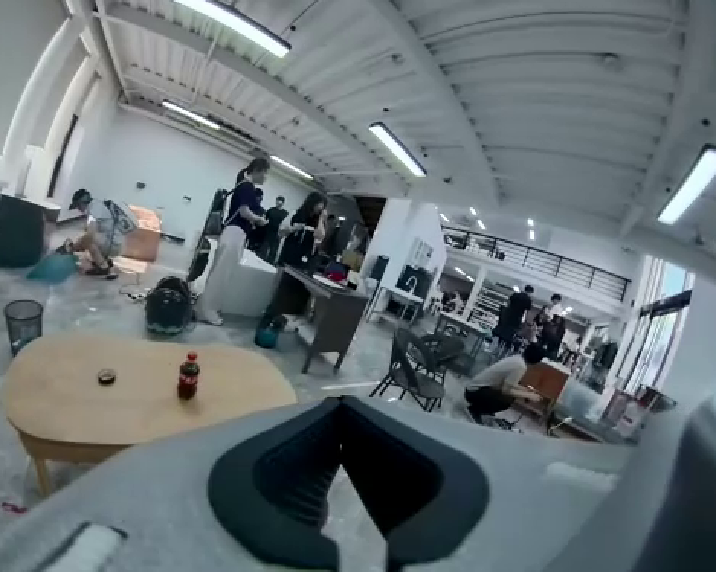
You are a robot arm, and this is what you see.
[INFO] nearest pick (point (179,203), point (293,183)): point (179,203)
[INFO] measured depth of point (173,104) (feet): 9
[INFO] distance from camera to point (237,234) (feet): 6
